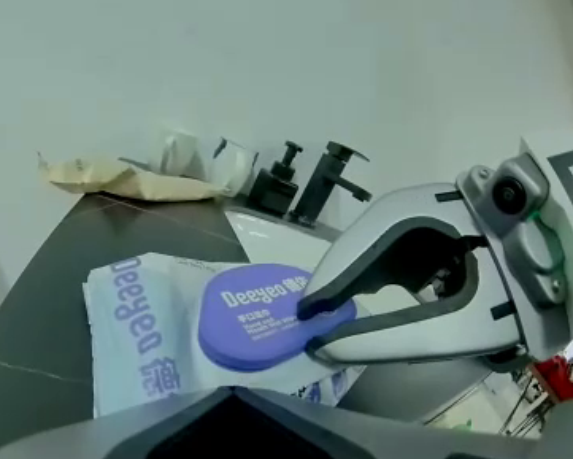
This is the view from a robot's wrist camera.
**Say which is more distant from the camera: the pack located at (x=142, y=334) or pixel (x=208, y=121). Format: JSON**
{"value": "pixel (x=208, y=121)"}

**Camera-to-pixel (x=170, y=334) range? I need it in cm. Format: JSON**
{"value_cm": 8.8}

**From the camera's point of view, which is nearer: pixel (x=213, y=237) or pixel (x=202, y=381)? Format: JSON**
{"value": "pixel (x=202, y=381)"}

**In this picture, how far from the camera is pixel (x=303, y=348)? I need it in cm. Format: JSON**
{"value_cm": 11.2}

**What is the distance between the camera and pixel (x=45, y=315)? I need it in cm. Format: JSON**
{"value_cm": 7.6}

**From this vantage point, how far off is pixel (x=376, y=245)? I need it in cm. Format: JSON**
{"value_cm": 12.5}

